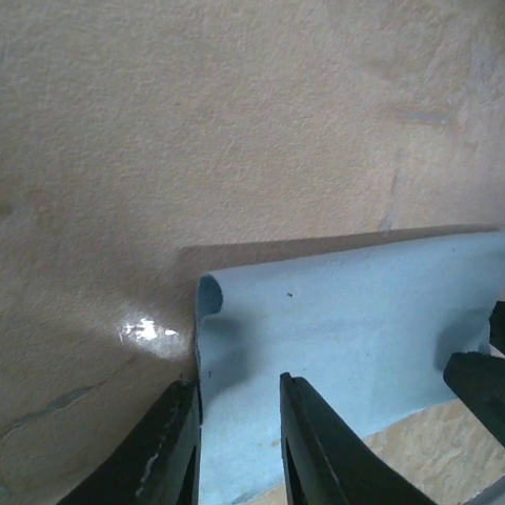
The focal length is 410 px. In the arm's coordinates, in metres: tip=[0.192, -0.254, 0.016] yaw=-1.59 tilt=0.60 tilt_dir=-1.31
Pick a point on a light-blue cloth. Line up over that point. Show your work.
Light-blue cloth: at (369, 323)
Where the gripper would land: (223, 386)
Error right in the picture ~ 0.051 m
Error up in the picture ~ 0.003 m
Picture right, in the arm's axes = (cos(yaw), sin(yaw)) = (cos(-1.59), sin(-1.59)) = (-0.019, -1.000)
Picture up, in the arm's axes = (-sin(yaw), cos(yaw)) = (1.000, -0.019)
Move = error right * picture right + error up * picture up = 0.051 * (-0.019, -1.000) + 0.003 * (1.000, -0.019) = (0.002, -0.051) m
Goal = tip + move = (0.192, -0.254) + (0.002, -0.051) = (0.194, -0.305) m
Length of the move = sqrt(0.002**2 + (-0.051)**2) = 0.051 m
Lined up before the move (within 0.02 m)? 0.051 >= 0.02, so no
